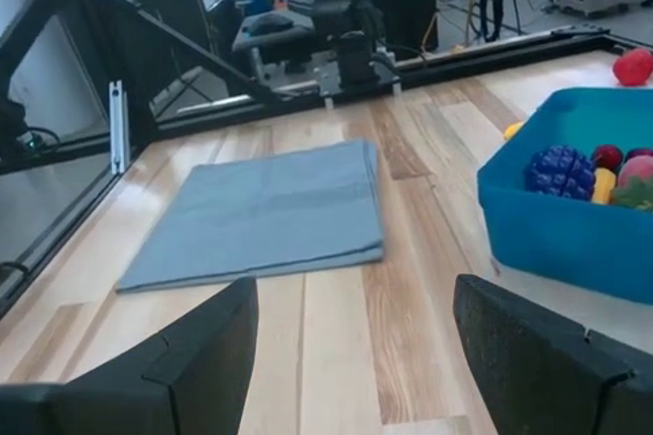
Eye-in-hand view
Along where the gripper points, the separation between its tips and the pink ball located at (644, 166) is 0.217 m.
In the left-right direction, the pink ball located at (644, 166) is displaced from the claw by 0.233 m right.
